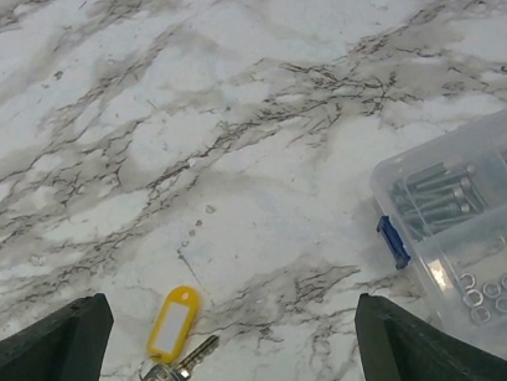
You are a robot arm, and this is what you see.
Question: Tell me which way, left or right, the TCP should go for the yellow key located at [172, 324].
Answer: left

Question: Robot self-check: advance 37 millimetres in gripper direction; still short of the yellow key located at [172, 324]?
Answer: yes

